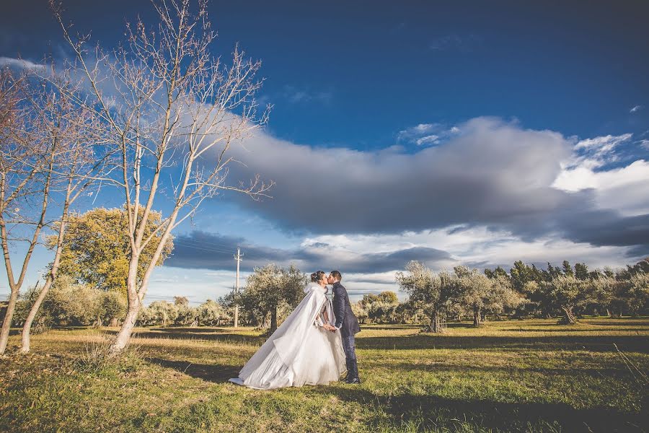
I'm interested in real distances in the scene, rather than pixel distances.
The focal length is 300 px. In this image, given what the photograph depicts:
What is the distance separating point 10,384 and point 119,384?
7.79 ft

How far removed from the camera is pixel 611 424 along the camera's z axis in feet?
16.2

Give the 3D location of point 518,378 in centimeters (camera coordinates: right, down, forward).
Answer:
(587, 489, 914)

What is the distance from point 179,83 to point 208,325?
65339mm

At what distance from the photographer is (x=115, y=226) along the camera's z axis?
38.7 m

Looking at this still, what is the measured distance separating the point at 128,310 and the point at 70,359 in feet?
8.78

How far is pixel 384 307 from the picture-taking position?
68.5 meters

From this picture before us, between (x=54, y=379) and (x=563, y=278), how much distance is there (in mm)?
53327

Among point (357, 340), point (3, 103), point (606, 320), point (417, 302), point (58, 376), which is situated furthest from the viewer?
point (606, 320)

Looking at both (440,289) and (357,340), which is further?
(440,289)

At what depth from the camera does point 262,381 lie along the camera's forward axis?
8023 mm

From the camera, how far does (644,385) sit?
604 centimetres

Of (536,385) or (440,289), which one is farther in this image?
(440,289)

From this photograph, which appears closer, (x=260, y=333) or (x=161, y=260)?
(x=260, y=333)

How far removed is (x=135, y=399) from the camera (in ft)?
22.5

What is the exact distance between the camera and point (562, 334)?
2400 cm

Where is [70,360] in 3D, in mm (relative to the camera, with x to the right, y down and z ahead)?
(-8663, 4903, 10320)

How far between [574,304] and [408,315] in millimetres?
27045

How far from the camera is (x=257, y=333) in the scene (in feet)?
111

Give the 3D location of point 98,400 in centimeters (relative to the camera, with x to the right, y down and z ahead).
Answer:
(-492, 401, 659)

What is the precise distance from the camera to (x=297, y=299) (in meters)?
30.1

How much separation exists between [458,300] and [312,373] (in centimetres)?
2938

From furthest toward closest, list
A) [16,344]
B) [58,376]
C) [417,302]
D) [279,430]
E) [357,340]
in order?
[417,302] > [357,340] > [16,344] > [58,376] > [279,430]
